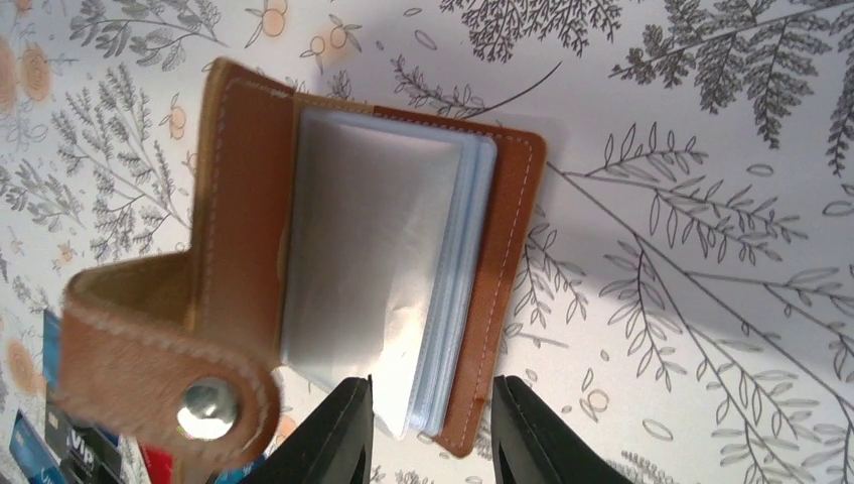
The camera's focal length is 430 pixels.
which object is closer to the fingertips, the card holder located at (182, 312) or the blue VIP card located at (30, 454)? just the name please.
the card holder
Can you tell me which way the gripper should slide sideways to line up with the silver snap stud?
left
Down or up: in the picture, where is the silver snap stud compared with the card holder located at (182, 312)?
down
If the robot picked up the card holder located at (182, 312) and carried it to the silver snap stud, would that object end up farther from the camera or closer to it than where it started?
closer
